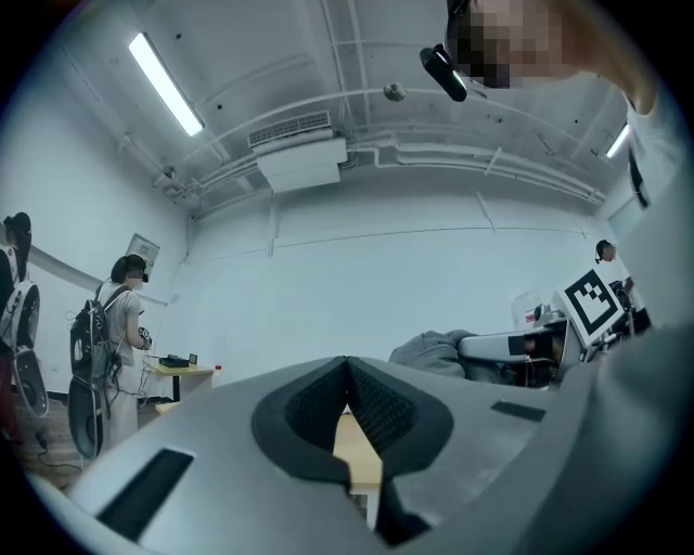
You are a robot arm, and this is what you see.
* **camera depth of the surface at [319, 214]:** 1.94 m.
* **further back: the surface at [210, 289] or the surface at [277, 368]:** The surface at [210, 289].
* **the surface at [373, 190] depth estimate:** 1.97 m.
